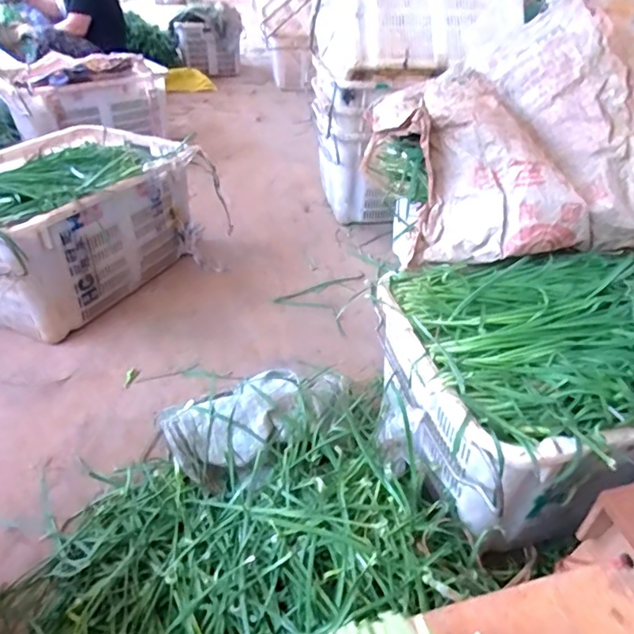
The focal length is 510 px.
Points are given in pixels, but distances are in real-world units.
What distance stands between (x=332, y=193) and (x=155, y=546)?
1.240 m

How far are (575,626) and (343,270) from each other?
118.3 cm

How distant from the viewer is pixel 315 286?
1.466 meters

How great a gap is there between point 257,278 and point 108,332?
435mm

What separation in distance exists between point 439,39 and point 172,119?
140.4 centimetres

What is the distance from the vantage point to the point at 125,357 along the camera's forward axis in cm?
124.0

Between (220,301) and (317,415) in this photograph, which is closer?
(317,415)

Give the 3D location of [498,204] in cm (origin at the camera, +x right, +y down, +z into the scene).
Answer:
(33.9, -21.0, 93.3)

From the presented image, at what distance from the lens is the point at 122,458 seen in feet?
3.380

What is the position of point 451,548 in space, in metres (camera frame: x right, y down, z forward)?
(0.199, 0.342, 0.742)

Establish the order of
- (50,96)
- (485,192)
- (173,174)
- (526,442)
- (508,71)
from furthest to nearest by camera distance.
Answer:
(50,96), (173,174), (508,71), (485,192), (526,442)

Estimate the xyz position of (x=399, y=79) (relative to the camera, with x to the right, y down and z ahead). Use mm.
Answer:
(235, -672, 1426)

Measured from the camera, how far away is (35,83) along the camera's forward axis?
181.0 centimetres

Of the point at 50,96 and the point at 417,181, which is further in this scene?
the point at 50,96

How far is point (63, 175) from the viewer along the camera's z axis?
1307 mm

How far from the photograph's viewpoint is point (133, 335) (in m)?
1.308

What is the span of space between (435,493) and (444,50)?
47.79 inches

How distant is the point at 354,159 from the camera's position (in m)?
1.586

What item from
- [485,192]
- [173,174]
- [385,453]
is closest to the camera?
[385,453]

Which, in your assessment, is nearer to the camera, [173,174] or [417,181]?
[417,181]

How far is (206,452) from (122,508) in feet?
0.658

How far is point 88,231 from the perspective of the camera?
124.1 centimetres

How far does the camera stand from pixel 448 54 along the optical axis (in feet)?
4.654
